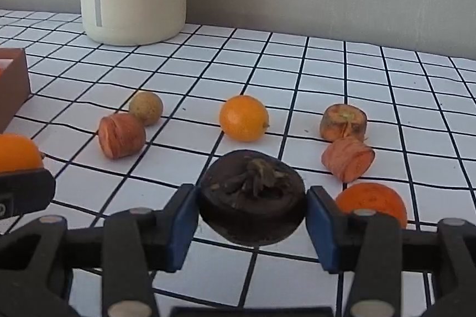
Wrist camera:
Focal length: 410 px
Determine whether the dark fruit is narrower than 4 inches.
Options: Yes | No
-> Yes
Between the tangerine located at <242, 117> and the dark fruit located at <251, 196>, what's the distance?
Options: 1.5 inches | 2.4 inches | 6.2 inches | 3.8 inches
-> 6.2 inches
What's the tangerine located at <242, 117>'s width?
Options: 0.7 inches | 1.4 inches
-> 1.4 inches
